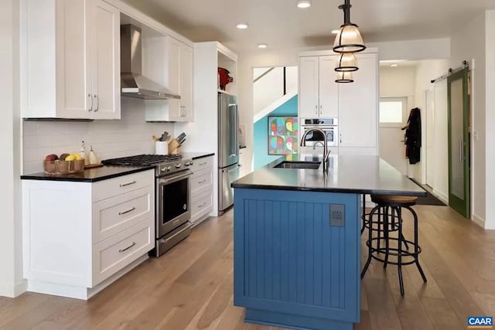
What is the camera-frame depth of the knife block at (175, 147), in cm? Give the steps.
Edges: (174, 138), (174, 154)
Real size parallel to the image plane ~ 20.9 cm
Size in the image = 154 - 138 = 16 px
Focal length ~ 370 px
Distance from the camera = focal length * real size / size in the image = 370 * 20.9 / 16 = 483.3 cm
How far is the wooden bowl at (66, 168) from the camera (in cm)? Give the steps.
Edges: (43, 167), (84, 166)
Real size parallel to the image plane ~ 31.8 cm
Size in the image = sqrt((84 - 43)**2 + (167 - 166)**2) = 41 px
Distance from the camera = focal length * real size / size in the image = 370 * 31.8 / 41 = 287.0 cm
